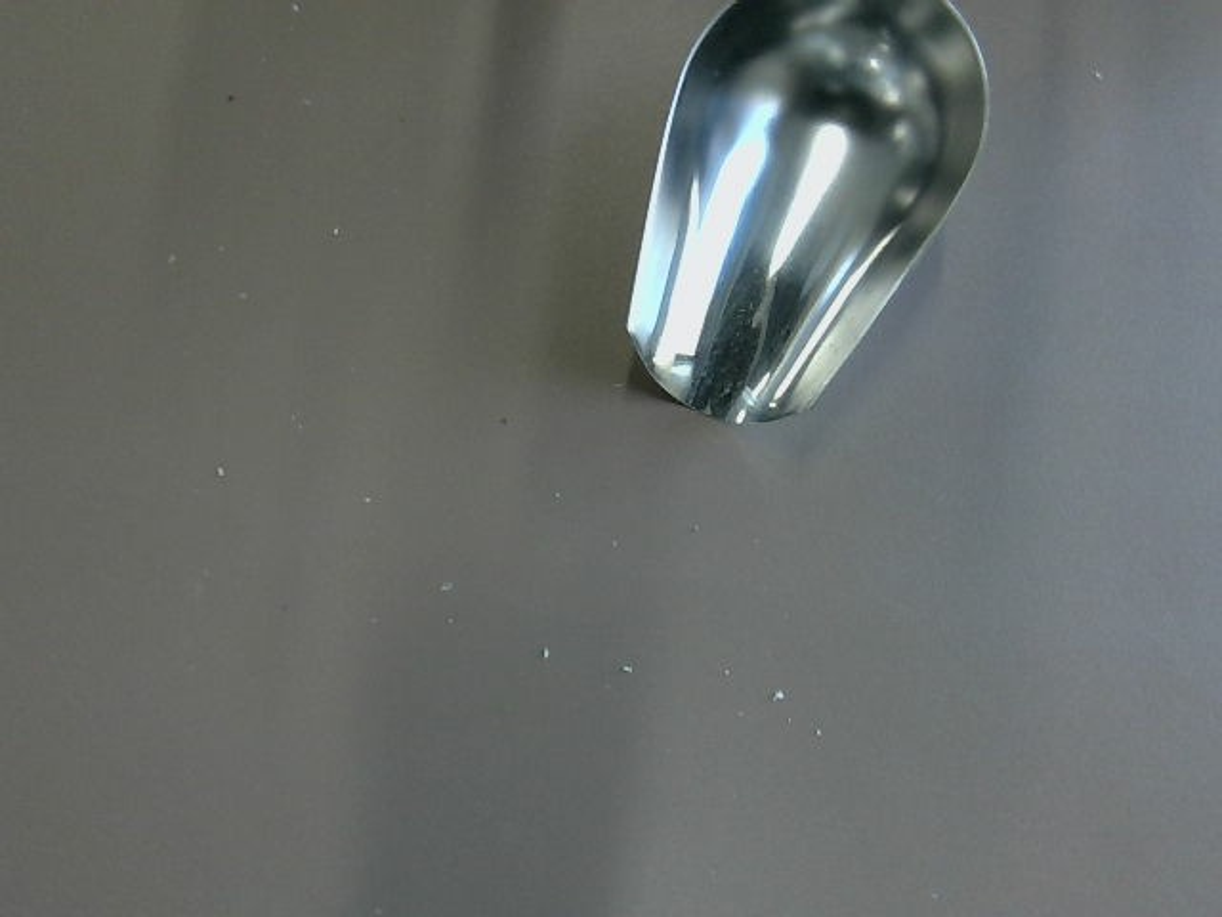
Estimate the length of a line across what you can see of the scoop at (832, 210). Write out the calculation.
Real span ≈ 9.0 cm
Edges: (659, 167), (933, 235)
Span in pixels = √((933 − 659)² + (235 − 167)²) = 282 px
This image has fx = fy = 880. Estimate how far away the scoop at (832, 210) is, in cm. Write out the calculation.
Distance = focal length × real span / span in pixels = 880 × 9.0 / 282 = 28.1 cm
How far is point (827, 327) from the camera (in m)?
0.286
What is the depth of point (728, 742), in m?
0.298
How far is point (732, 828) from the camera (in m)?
0.295
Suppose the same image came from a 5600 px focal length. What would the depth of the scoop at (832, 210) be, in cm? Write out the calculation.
Distance = focal length × real span / span in pixels = 5600 × 9.0 / 282 = 178.7 cm
